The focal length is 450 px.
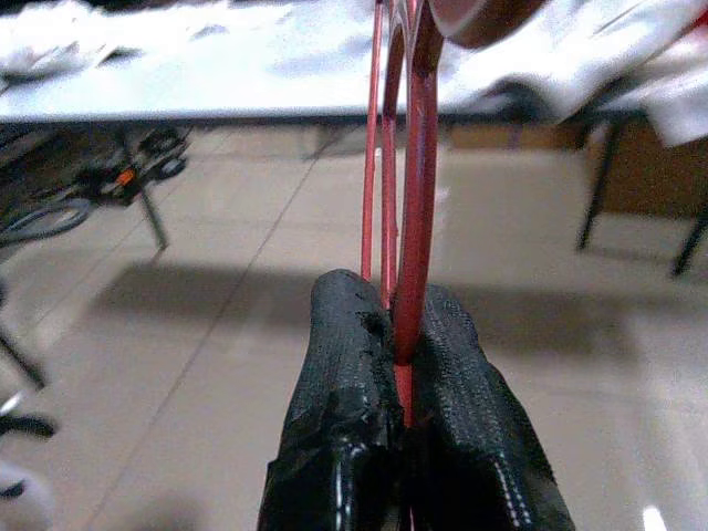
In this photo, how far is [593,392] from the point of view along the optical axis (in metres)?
0.949

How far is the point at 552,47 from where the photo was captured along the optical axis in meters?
0.361

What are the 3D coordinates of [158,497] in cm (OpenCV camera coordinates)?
(-39.1, 46.1, 87.7)

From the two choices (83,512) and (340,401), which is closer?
(340,401)

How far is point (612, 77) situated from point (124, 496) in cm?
104.7

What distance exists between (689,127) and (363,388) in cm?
39.8

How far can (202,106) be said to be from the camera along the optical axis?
48.2 centimetres

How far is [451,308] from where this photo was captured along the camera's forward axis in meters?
0.078

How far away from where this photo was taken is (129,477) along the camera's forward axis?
3.001 ft

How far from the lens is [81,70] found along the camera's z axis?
697 millimetres

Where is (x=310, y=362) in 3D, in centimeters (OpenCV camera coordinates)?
(-0.7, 1.5, 6.8)

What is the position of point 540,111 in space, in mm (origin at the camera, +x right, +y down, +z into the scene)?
(145, -120, 357)

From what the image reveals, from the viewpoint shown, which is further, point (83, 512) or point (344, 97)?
point (83, 512)

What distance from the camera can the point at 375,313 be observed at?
7.6 centimetres

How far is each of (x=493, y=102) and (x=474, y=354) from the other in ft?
1.166

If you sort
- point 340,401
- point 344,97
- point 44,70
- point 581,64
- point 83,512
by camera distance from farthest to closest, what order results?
1. point 83,512
2. point 44,70
3. point 344,97
4. point 581,64
5. point 340,401

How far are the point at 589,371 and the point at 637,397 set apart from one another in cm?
10.0

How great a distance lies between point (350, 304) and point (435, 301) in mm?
15

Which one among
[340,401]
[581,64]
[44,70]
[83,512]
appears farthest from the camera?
[83,512]

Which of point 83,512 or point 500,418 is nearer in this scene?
point 500,418

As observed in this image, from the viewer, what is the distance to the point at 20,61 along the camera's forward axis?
0.633 m

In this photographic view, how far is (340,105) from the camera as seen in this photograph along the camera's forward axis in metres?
0.428
